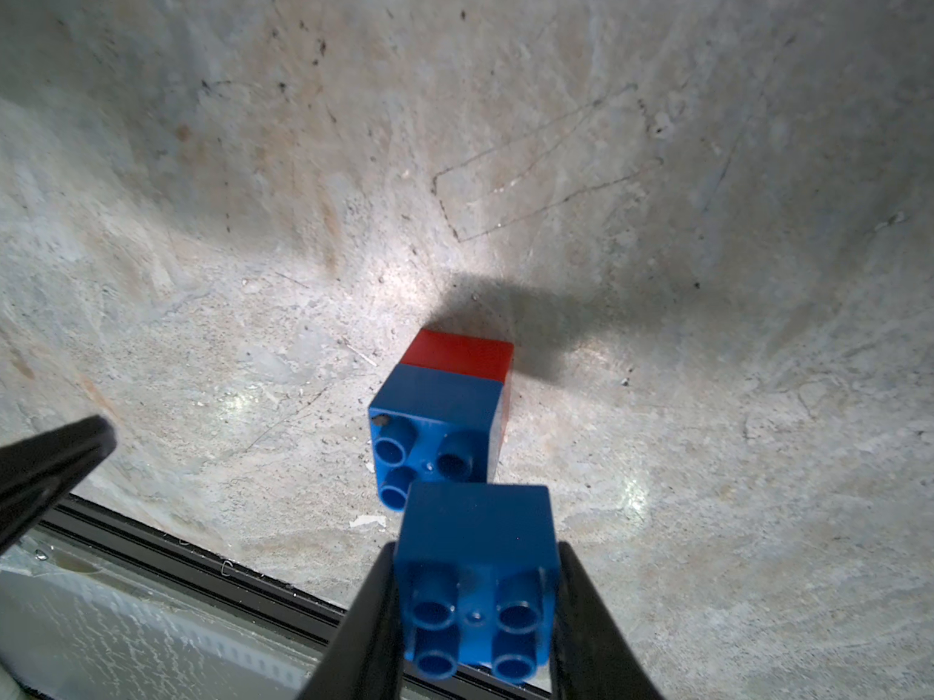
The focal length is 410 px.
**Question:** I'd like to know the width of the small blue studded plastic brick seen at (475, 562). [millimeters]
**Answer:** 32 millimetres

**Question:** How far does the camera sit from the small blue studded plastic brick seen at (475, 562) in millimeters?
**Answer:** 80 millimetres

